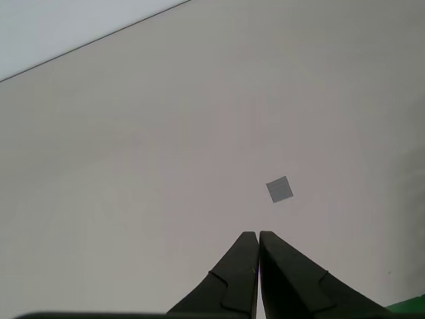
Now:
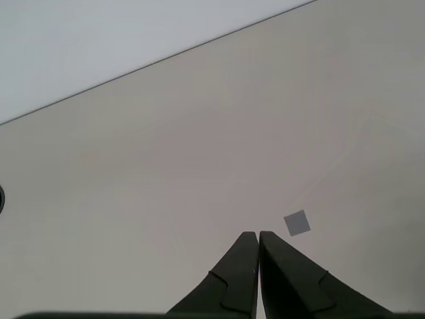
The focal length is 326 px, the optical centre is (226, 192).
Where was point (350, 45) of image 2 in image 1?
[334, 4]
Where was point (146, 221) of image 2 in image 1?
[127, 192]
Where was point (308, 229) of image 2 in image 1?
[291, 195]
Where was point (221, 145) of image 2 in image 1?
[201, 112]
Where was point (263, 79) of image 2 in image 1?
[243, 42]
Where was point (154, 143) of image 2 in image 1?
[132, 112]
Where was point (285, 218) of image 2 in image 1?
[268, 185]
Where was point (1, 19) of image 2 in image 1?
out of view
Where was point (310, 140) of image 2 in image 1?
[292, 105]
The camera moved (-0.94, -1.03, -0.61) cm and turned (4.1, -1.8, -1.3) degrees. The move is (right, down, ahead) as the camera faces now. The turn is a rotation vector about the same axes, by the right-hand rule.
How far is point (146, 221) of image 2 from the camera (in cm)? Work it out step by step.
In image 1: (127, 192)
Lens distortion: small
Corrected for the turn = (127, 192) rotated by (-4.1, 1.8, 1.3) degrees = (138, 213)
Shift in x = 138 − 146 = -8 px, too small to triangulate
Depth ≈ 39.5 cm
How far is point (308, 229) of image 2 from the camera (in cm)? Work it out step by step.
In image 1: (291, 195)
Lens distortion: small
Corrected for the turn = (291, 195) rotated by (-4.1, 1.8, 1.3) degrees = (302, 220)
Shift in y = 220 − 229 = -9 px, too small to triangulate
Depth ≈ 36.2 cm
